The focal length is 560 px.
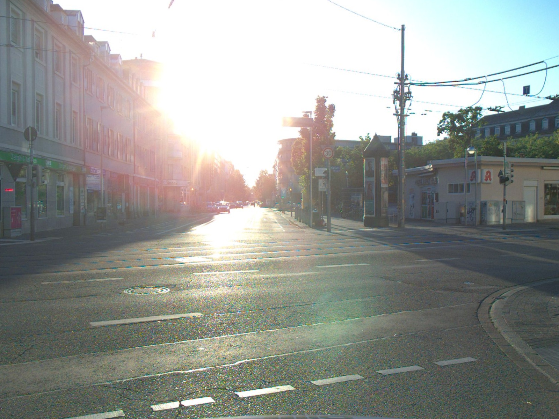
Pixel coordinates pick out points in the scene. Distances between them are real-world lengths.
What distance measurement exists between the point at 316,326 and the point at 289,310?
3.59ft

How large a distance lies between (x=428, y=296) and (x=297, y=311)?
2483 mm

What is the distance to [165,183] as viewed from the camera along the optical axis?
78570 mm

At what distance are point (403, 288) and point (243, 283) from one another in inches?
113

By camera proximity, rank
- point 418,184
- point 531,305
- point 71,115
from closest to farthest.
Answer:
point 531,305
point 71,115
point 418,184

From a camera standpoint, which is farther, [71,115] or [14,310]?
[71,115]

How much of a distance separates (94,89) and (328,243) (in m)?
27.1

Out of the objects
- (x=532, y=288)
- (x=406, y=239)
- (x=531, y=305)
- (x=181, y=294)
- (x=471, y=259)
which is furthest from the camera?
(x=406, y=239)

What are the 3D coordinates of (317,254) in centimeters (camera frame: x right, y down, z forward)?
(106, 119, 1560)

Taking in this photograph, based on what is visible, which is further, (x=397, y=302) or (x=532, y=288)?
(x=532, y=288)

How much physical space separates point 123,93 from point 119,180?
12.1 metres

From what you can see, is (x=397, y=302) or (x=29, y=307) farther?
(x=397, y=302)

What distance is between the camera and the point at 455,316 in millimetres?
7627

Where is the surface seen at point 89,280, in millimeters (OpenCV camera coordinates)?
(-3620, 1290, 10761)

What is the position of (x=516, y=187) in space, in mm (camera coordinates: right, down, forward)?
(15224, -1344, 36316)

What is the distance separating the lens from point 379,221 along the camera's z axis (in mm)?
33971

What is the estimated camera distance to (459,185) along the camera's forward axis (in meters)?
36.9

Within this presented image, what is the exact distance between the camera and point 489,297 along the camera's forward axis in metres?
9.22

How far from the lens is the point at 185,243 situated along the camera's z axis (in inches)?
788

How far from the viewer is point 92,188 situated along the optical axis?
39.3 metres

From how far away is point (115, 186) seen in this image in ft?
150

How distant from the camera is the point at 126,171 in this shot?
162 ft

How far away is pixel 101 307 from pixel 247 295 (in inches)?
90.2
